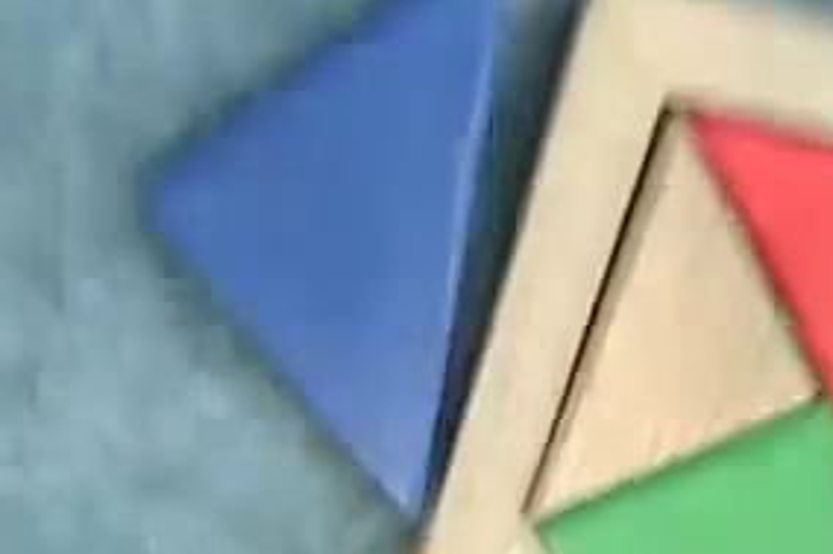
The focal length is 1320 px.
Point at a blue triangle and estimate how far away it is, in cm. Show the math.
Position in the image: (338, 262)
Opposite edges: (164, 165), (476, 222)
Apparent span = sqrt((476 - 164)^2 + (222 - 165)^2) = 317 px
True span: about 3.4 cm
Distance from the camera = focal length * true span / apparent span = 1320 * 3.4 / 317 = 14.2 cm
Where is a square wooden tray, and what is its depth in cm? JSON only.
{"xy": [505, 423], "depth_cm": 14.9}
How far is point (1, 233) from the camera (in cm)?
14.8
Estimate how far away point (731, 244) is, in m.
0.134
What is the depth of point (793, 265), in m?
0.134
